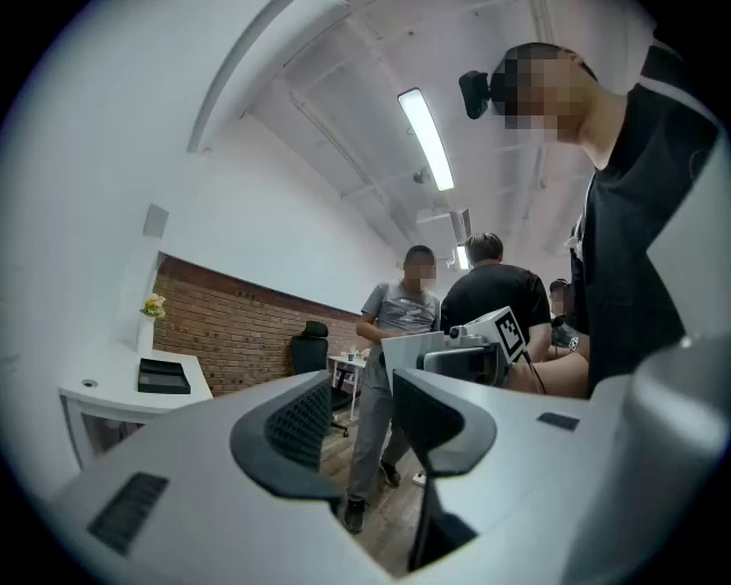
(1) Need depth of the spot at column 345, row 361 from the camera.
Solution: 2.11 m
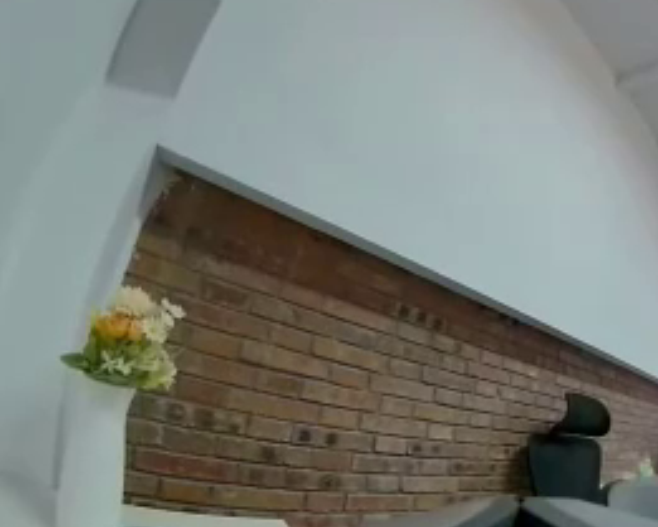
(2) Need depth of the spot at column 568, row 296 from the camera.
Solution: 1.30 m
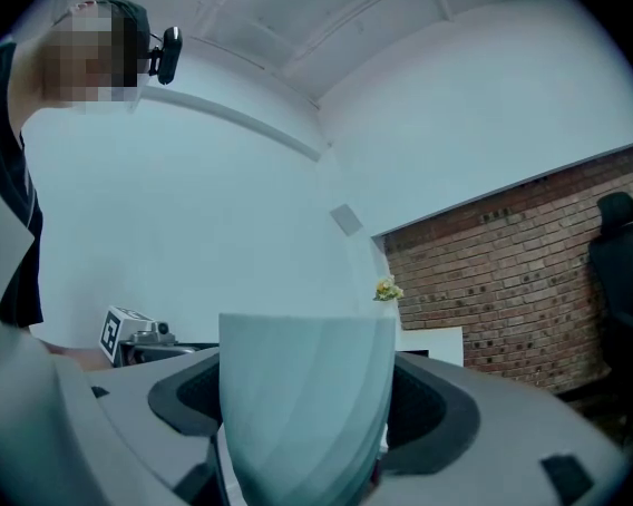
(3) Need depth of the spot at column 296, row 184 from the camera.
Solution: 1.02 m
